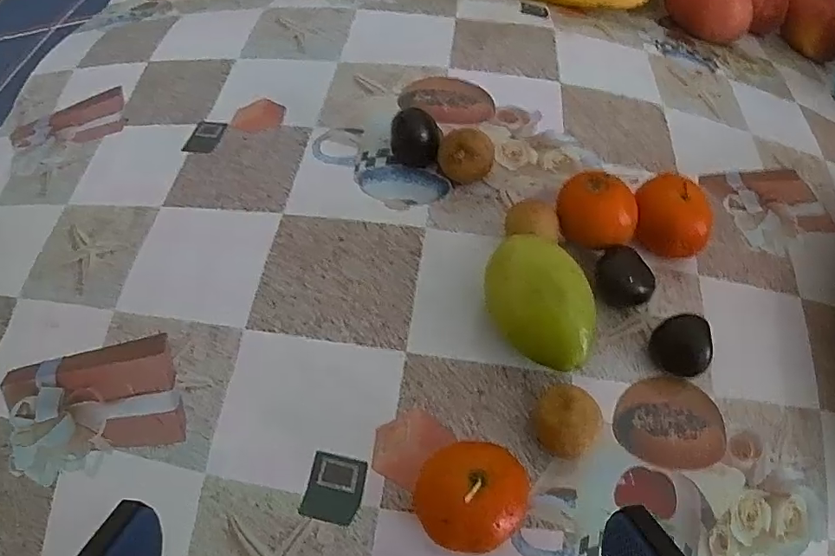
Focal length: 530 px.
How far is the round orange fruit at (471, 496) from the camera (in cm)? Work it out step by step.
True size ≈ 3.6 cm
Edge pixels: (414, 489), (526, 503)
Size in pixels = √((526 - 414)² + (503 - 489)²) = 113 px
Depth = focal length × true size / size in pixels = 530 × 3.6 / 113 = 16.9 cm
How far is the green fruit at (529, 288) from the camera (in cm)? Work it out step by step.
True size ≈ 4.9 cm
Edge pixels: (494, 253), (590, 349)
Size in pixels = √((590 - 494)² + (349 - 253)²) = 136 px
Depth = focal length × true size / size in pixels = 530 × 4.9 / 136 = 19.1 cm
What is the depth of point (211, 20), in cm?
31.4
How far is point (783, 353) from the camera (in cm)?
19.7
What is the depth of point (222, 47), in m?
0.30
